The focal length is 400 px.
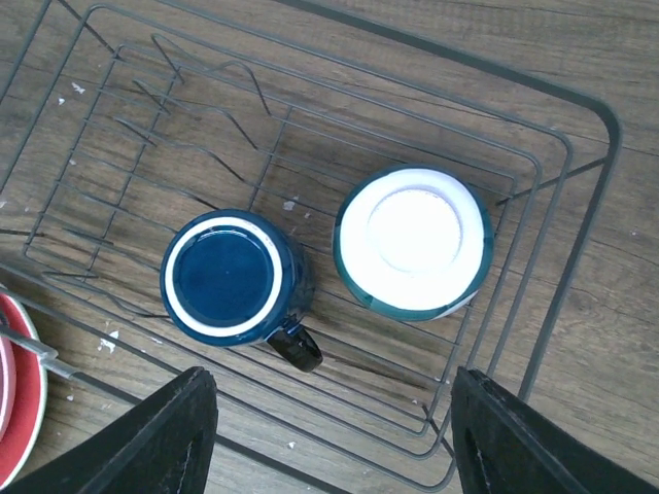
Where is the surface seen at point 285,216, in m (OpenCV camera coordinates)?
(-0.035, -0.026, 0.342)

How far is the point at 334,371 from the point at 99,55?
0.36 m

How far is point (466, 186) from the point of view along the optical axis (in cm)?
26.3

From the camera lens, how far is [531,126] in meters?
0.31

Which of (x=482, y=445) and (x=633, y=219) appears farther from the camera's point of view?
(x=633, y=219)

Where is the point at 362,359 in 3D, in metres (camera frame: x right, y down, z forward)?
(0.029, 0.091, 0.323)

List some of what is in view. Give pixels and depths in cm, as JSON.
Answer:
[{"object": "bowl", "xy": [414, 239], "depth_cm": 25.0}]

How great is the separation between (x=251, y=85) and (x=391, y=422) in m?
0.31

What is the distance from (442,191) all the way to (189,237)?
15.8 centimetres

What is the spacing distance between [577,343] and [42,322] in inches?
17.58

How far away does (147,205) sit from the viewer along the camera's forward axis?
354mm

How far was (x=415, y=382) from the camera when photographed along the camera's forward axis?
31.8 cm

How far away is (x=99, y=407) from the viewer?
336mm

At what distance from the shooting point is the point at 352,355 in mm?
324

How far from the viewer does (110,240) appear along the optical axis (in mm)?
352

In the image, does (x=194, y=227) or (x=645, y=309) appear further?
(x=645, y=309)

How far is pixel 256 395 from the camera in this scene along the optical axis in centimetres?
32.7

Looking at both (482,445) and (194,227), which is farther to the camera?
(194,227)
